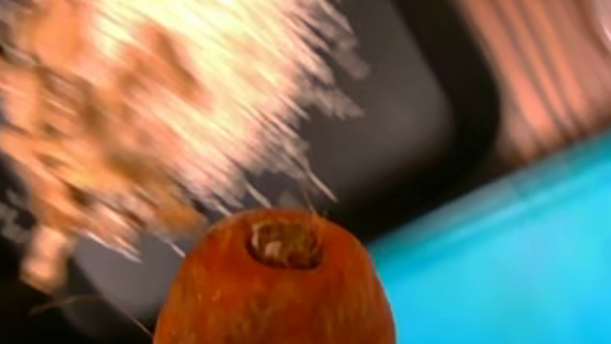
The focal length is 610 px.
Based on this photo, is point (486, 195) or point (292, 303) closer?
point (292, 303)

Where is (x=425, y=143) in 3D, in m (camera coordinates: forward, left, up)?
(0.215, -0.041, 0.010)

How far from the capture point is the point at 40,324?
228 millimetres

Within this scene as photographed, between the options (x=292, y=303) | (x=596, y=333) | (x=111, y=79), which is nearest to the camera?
(x=292, y=303)

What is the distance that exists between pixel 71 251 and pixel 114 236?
19mm

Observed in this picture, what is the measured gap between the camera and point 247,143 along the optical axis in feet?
0.704

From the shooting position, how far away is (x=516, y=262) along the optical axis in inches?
8.73

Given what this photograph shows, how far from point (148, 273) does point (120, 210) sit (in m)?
0.027

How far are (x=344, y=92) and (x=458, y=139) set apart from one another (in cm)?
4.3

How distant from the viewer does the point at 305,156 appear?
21.6 centimetres

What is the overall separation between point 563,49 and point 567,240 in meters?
0.066

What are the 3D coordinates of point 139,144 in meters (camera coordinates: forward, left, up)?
(0.212, 0.059, 0.009)

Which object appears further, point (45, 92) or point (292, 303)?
point (45, 92)

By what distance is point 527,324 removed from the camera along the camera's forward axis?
0.744ft

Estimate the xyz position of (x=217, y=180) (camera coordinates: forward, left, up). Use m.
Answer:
(0.218, 0.032, -0.003)

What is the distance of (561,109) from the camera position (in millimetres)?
214

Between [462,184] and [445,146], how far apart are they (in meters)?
0.015

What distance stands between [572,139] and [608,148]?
0.039 feet

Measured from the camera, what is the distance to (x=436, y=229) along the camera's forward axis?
217 mm

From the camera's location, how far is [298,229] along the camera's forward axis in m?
0.074

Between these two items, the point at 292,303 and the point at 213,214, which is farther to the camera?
the point at 213,214

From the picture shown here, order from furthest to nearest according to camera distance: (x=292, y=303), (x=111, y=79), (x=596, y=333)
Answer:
1. (x=596, y=333)
2. (x=111, y=79)
3. (x=292, y=303)

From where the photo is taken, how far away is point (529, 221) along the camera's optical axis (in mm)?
219
